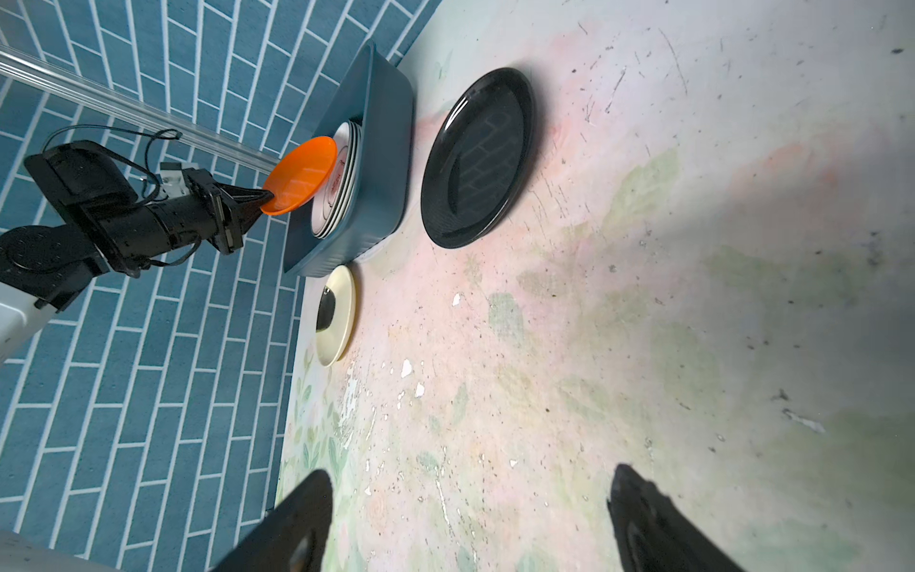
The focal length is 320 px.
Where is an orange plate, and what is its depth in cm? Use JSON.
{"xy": [301, 175], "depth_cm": 49.5}
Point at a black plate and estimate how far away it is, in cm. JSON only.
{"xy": [478, 158], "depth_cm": 30.0}
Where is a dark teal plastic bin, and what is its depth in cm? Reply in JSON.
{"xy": [386, 163], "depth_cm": 38.3}
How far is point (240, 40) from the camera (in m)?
0.524
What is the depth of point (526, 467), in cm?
21.2
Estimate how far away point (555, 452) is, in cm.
19.9
